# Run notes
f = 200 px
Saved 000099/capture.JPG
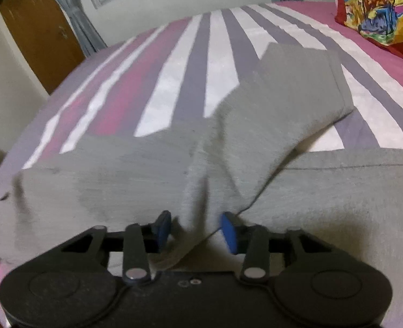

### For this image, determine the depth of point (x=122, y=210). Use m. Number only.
0.18

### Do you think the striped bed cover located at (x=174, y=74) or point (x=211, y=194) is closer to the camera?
point (x=211, y=194)

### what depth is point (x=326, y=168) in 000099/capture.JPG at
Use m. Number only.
0.15

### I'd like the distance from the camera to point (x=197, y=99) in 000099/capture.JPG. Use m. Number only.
0.32

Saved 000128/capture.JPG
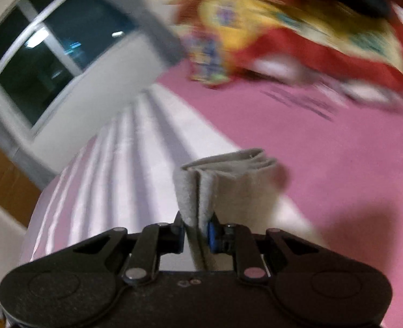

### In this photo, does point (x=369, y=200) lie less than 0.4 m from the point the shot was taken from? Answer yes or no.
Yes.

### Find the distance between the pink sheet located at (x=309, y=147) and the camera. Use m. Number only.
0.25

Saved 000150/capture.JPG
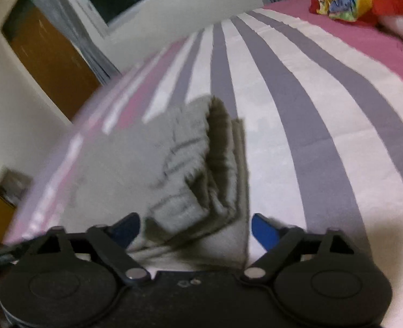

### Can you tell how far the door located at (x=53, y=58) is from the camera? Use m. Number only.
1.60

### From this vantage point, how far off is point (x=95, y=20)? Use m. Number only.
1.44

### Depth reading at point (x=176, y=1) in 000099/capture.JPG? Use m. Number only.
1.35

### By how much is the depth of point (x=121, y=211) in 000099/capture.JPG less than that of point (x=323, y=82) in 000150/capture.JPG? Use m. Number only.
0.05

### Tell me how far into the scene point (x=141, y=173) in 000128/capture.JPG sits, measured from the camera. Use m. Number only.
0.45

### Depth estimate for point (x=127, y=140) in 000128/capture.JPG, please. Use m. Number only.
0.69

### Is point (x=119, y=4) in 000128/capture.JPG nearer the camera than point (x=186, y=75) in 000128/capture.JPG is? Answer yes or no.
No.

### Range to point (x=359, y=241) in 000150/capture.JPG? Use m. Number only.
0.11

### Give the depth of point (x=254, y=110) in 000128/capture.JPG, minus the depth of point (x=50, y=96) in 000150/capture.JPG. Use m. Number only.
-1.55

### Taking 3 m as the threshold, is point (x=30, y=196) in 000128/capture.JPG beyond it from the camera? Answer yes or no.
No.

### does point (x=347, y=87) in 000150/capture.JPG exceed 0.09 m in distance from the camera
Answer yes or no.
Yes.

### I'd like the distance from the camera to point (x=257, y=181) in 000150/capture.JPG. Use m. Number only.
0.19

